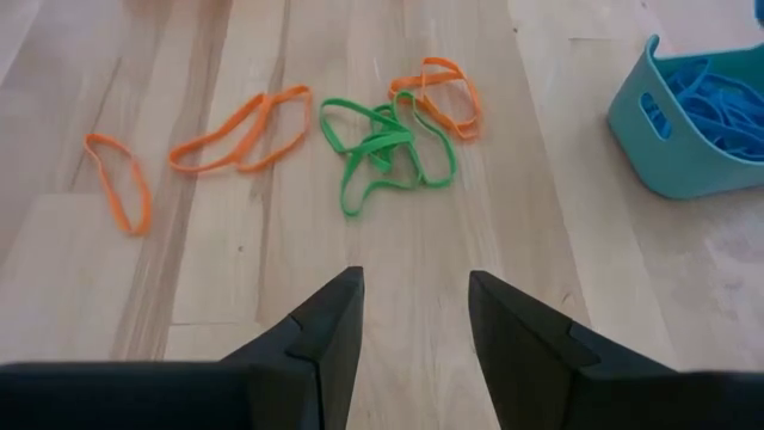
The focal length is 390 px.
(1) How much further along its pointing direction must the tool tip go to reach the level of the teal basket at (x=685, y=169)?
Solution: 12.9 centimetres
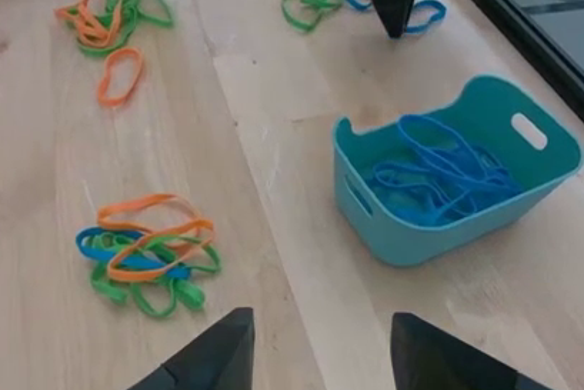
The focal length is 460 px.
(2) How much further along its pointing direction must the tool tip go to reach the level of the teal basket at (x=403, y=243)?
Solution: 16.4 centimetres
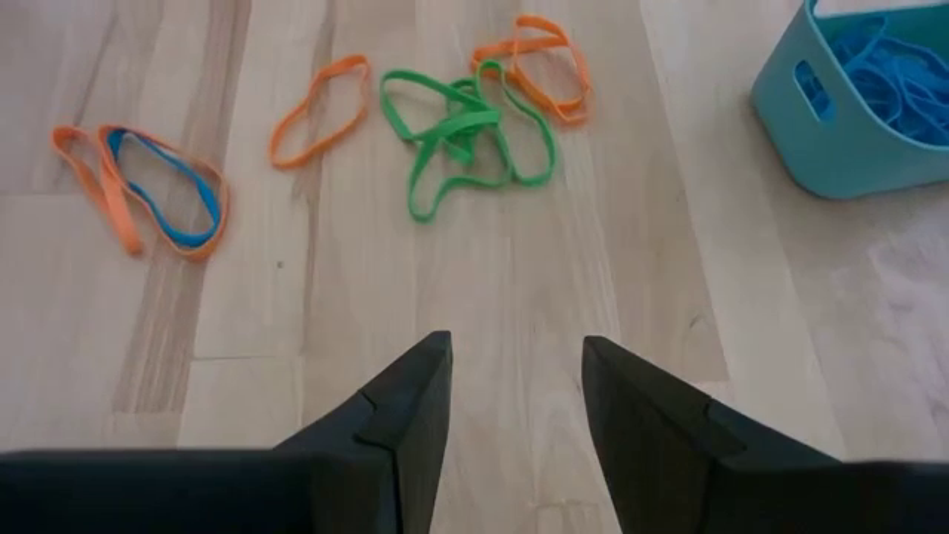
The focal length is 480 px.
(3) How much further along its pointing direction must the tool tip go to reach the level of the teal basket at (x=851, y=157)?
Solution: 13.0 centimetres
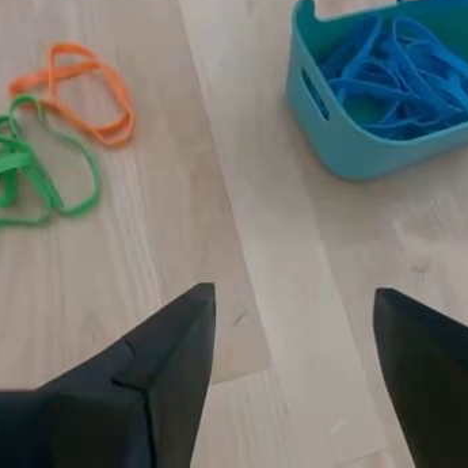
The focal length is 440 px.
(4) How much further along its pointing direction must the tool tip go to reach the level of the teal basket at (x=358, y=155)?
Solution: 13.2 centimetres
